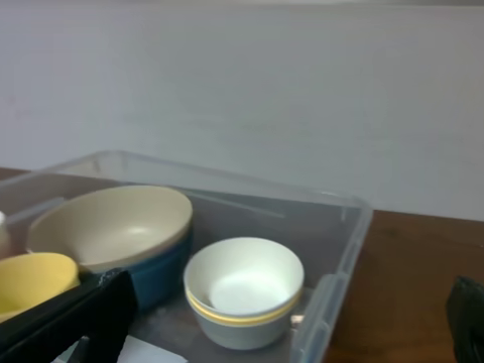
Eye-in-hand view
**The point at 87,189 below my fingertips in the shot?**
no

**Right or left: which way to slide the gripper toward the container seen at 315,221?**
right

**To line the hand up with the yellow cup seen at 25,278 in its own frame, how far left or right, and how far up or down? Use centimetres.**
left: 21.9 centimeters, down: 11.7 centimeters

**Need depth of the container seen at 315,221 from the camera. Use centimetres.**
36.9 centimeters

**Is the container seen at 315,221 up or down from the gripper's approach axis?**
down

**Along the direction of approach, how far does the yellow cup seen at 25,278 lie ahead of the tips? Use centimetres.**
13.9 centimeters

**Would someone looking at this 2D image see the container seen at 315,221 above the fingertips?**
yes

